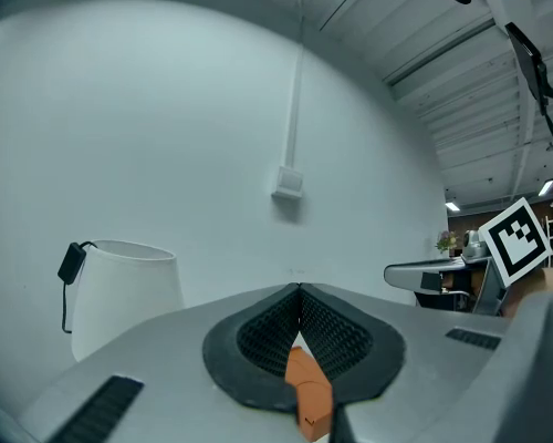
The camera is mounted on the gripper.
Q1. From this vantage point, how far off is the spot at 398,208? (Unit: cm) Round it.
A1. In camera coordinates, the spot at 398,208 has a depth of 77 centimeters.

Q2. What's the depth to the spot at 426,188? (Unit: cm) Round it.
A2. The spot at 426,188 appears at a camera distance of 99 centimeters.

Q3. How long would a straight line from the spot at 377,228 to the spot at 426,188 be? (Unit: cm) Round it.
A3. The distance of the spot at 377,228 from the spot at 426,188 is about 83 centimeters.

Q4. How far from the spot at 198,243 is the spot at 450,172? (Unit: cm) Round it.
A4. The distance from the spot at 450,172 to the spot at 198,243 is 392 centimeters.

Q5. How far is the spot at 444,266 to the spot at 398,208? (Unit: cm) Round it.
A5. The spot at 444,266 and the spot at 398,208 are 83 centimeters apart.

Q6. How far away does the spot at 190,205 sit from the point where this was shot? (Unit: cm) Round it.
A6. The camera sees the spot at 190,205 at a depth of 41 centimeters.

Q7. Depth check: is the spot at 377,228 in front of the spot at 198,243 from the camera's point of view? (Y/N)
A7. N.

